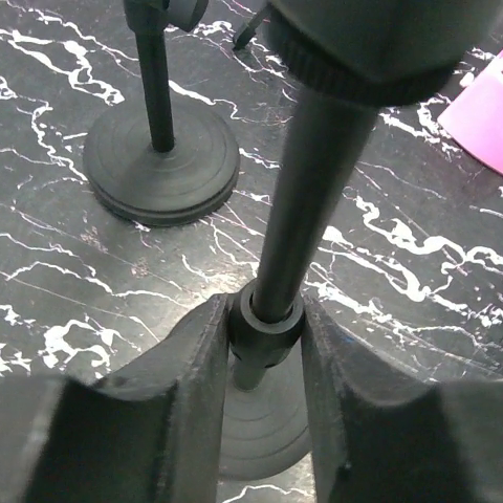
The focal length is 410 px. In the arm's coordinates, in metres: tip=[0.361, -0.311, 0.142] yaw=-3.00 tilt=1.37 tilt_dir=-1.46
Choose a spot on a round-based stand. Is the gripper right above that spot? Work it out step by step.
Round-based stand: pixel (151, 188)
Going straight down, the gripper lands at: (231, 375)
Offset right in the image ≈ -0.065 m
Offset up in the image ≈ 0.120 m
Image right, in the arm's axes = (cos(yaw), sin(yaw)) = (cos(-3.00), sin(-3.00)) = (-0.990, -0.141)
Image up, in the arm's axes = (-sin(yaw), cos(yaw)) = (0.141, -0.990)
Move = offset right × image right + offset up × image up = -0.065 × (-0.990, -0.141) + 0.120 × (0.141, -0.990) = (0.081, -0.110) m
Target = tip + move = (0.361, -0.311) + (0.081, -0.110) = (0.442, -0.421) m
Length of the move = √(0.081² + (-0.110)²) = 0.137 m
Lined up (within 0.02 m)? 0.137 ≥ 0.02, so no
